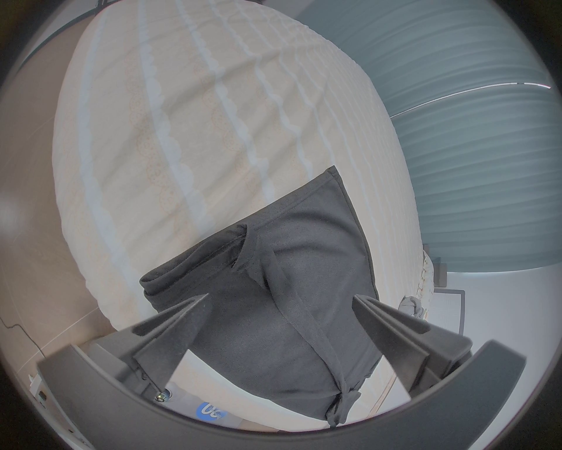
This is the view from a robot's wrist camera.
In camera coordinates, the surface at 258,127 has a depth of 161 millimeters.
In camera coordinates, the surface at 385,193 has a depth of 408 millimeters.
The surface at 235,290 and the surface at 266,84 sit about 269 millimeters from each other.
In camera coordinates, the surface at 235,290 has a depth of 132 millimeters.
In this image, the depth of the surface at 170,230 is roughly 107 millimeters.
The distance between the lens and the surface at 151,223 is 98 millimeters.
Relative to the camera, the surface at 266,84 sits at a depth of 172 millimeters.
